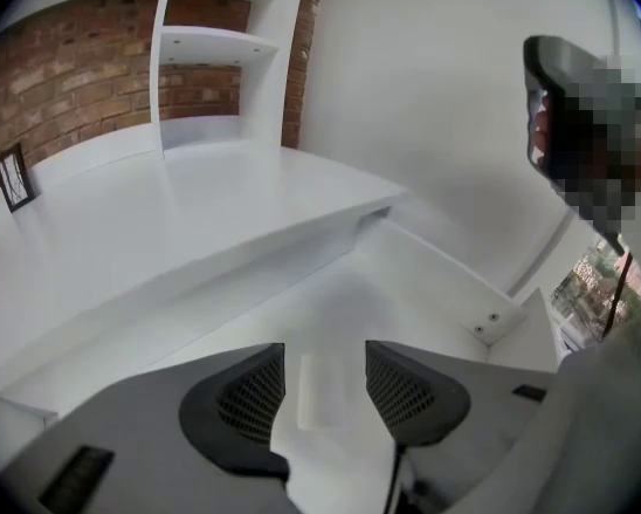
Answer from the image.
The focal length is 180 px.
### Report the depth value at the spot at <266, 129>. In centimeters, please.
Approx. 41.7 cm

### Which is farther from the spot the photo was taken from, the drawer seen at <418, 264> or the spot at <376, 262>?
The spot at <376, 262>

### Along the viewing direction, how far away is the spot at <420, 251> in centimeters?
Approx. 22.7 cm

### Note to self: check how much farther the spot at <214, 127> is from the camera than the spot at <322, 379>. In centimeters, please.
Approx. 29.6 cm

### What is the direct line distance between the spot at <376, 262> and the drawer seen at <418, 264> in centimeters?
Approx. 7.3 cm

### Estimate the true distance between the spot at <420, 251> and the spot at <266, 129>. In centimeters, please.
Approx. 49.3 cm

